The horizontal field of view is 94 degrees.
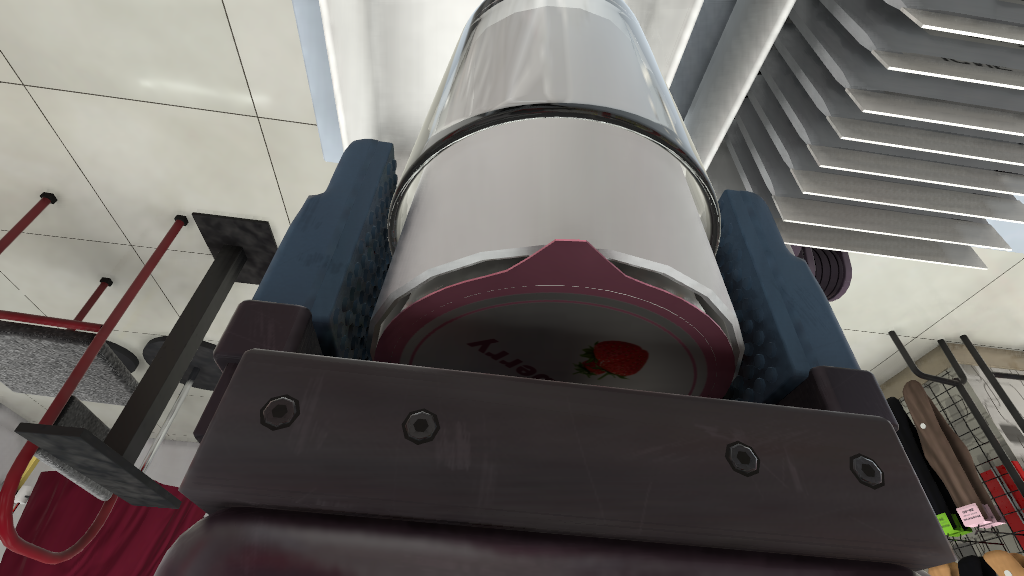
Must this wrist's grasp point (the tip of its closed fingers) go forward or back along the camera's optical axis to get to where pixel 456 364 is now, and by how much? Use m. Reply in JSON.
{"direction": "back", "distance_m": 0.039}

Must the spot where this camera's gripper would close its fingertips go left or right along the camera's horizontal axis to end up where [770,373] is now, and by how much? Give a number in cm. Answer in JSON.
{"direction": "right", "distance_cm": 3.8}

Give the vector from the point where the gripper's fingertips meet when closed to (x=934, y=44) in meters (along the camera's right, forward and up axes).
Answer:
(0.160, 0.064, 0.080)

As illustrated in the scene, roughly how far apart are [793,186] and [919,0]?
0.088m

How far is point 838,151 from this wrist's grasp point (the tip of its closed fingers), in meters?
0.174

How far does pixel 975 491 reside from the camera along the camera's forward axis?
4.821 feet

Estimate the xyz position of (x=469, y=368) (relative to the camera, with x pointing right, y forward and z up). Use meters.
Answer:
(-0.008, 0.092, -0.015)

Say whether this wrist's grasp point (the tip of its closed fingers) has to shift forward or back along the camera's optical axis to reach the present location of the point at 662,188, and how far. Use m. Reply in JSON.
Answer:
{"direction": "back", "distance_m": 0.040}

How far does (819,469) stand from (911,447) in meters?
2.131

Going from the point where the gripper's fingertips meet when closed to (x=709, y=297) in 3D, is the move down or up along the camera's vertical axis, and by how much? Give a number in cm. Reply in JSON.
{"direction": "down", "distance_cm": 1.9}

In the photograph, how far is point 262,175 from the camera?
1.377m

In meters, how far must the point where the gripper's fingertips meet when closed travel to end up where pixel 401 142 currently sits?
0.245

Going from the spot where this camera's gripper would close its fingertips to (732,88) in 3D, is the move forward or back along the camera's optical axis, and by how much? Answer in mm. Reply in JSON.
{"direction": "forward", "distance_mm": 121}

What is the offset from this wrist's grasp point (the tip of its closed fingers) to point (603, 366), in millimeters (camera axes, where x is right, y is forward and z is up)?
(7, -41, -32)

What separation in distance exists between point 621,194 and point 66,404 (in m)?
1.518

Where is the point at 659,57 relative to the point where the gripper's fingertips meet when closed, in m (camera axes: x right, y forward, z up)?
(0.066, 0.119, 0.101)

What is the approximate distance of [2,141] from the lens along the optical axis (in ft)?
4.360

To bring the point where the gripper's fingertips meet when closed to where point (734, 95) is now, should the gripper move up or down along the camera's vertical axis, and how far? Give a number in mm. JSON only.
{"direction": "up", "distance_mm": 81}

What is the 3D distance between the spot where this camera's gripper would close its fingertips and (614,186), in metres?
0.048

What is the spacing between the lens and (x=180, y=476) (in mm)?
2829
